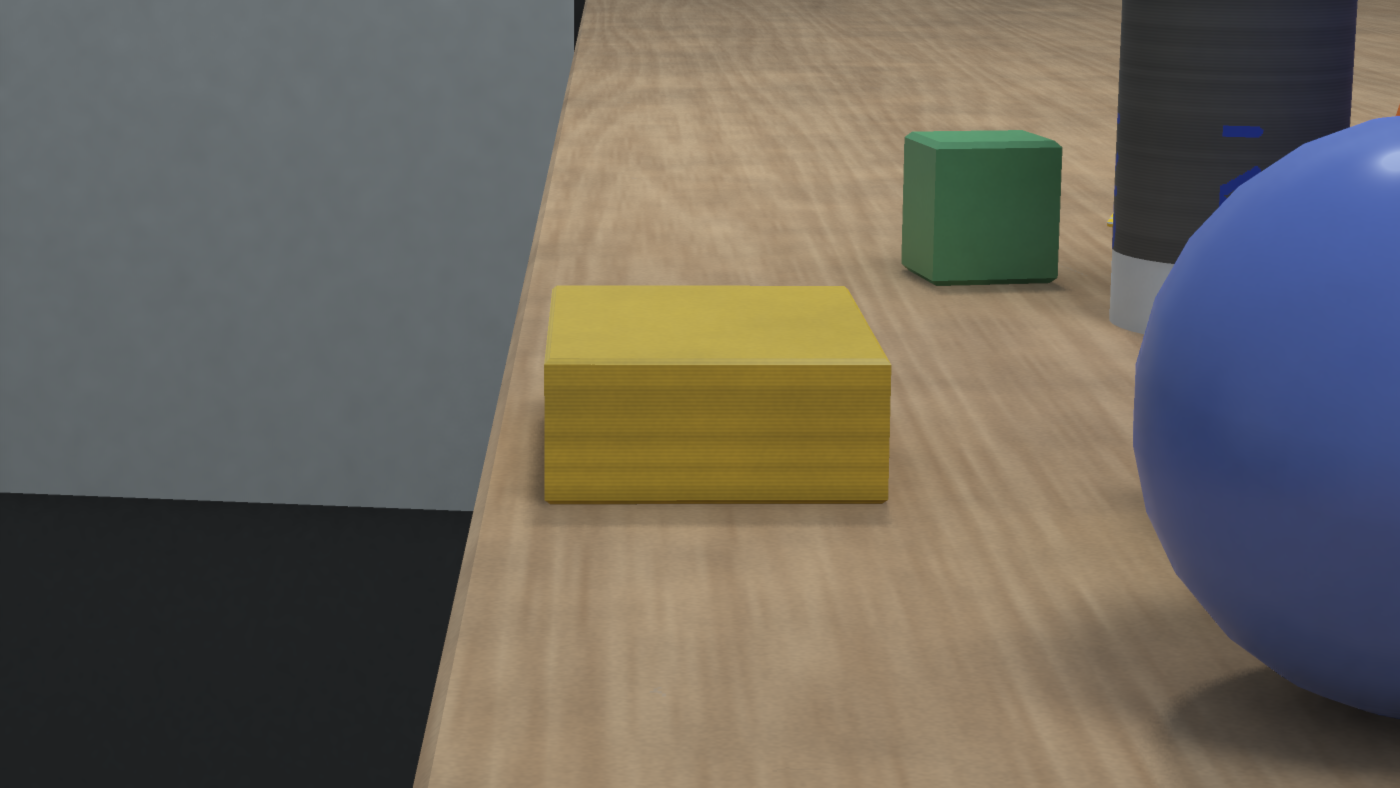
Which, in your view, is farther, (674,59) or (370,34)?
(370,34)

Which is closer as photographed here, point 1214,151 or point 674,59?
point 1214,151

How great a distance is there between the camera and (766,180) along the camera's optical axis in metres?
0.753

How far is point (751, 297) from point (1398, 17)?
1.234 meters

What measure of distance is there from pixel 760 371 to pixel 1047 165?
21.3cm

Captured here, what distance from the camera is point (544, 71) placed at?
3.404 m

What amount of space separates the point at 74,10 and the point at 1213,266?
3359 millimetres

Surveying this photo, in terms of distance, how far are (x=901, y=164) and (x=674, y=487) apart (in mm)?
433

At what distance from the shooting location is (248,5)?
11.274 ft

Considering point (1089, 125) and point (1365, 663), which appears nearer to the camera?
point (1365, 663)

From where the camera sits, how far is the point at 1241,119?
496 mm

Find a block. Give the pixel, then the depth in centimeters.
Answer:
(981, 207), 56.6 centimeters

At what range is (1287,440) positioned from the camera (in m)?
0.257

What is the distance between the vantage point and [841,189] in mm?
734

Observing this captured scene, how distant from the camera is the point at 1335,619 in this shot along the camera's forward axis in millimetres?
262

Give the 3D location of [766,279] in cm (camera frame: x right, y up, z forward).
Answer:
(1.5, 2.6, 57.7)

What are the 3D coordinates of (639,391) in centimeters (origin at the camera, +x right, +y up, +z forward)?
(-0.9, 0.0, 37.2)

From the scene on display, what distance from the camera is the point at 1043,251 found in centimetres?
57.1
